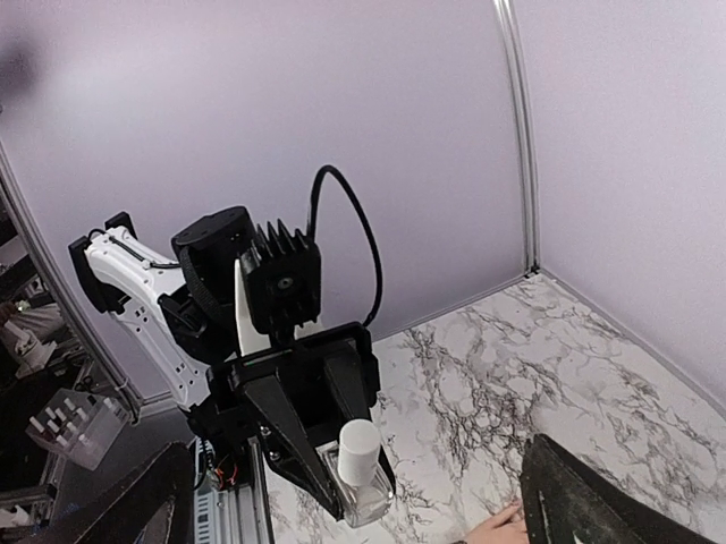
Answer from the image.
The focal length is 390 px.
1. Given the spot at pixel (53, 39) and the spot at pixel (346, 438), return the one farther from the camera.
The spot at pixel (53, 39) is further away.
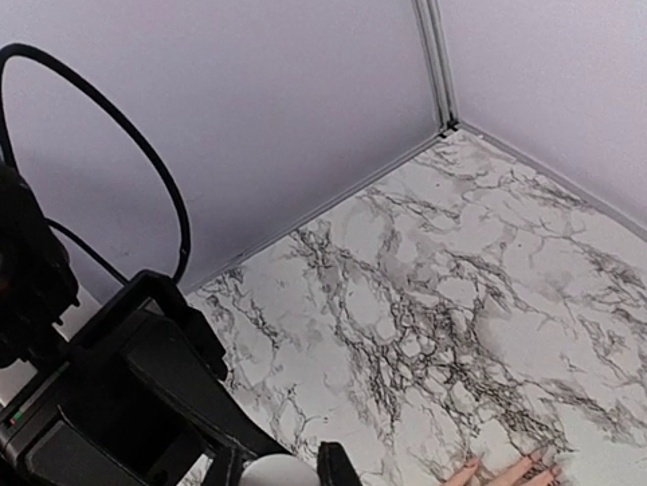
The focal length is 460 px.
2. Given the spot at pixel (644, 302) and the spot at pixel (491, 211), return the one farther from the camera.
The spot at pixel (491, 211) is further away.
